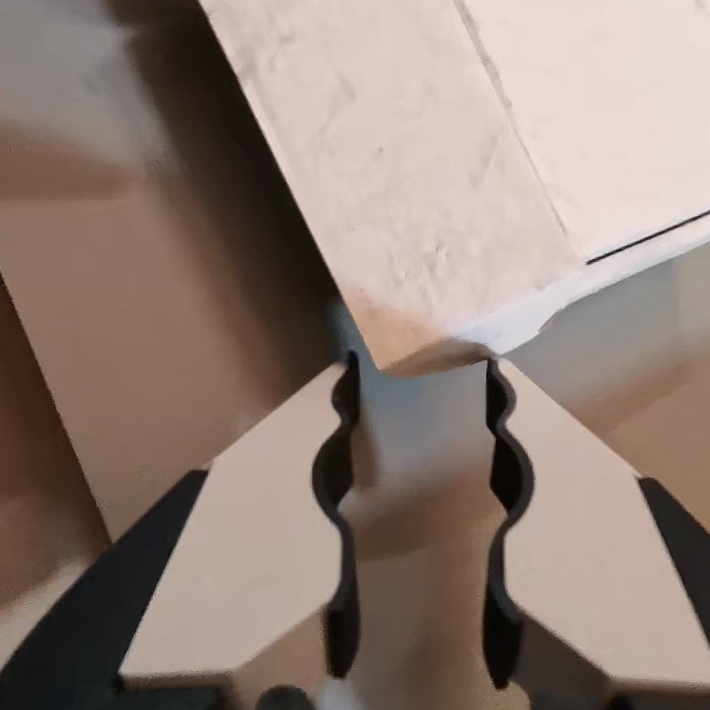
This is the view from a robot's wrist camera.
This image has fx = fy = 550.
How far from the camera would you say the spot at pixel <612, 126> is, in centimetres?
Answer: 13.2 cm
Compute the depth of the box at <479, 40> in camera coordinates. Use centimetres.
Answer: 12.2 cm
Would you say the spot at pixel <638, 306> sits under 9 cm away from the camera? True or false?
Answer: false
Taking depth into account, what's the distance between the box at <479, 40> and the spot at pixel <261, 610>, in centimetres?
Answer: 12.0 cm
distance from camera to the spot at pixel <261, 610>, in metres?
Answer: 0.069 m
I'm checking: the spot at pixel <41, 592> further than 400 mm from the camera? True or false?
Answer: false
